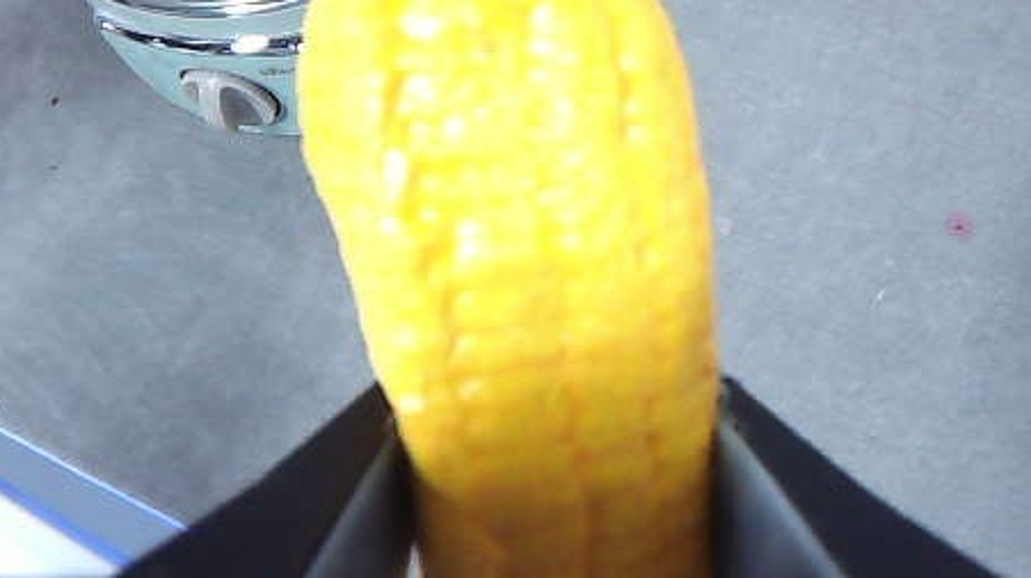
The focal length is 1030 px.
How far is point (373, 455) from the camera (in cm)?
10.2
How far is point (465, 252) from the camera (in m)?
0.098
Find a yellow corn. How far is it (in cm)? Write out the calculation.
Location: (501, 129)
Edges: (370, 349), (710, 292)
Apparent span = sqrt((710 - 370)^2 + (349 - 292)^2) = 345 px
Real span: about 3.5 cm
Depth = focal length * real span / apparent span = 1030 * 3.5 / 345 = 10.4 cm
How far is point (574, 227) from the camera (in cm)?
9.8
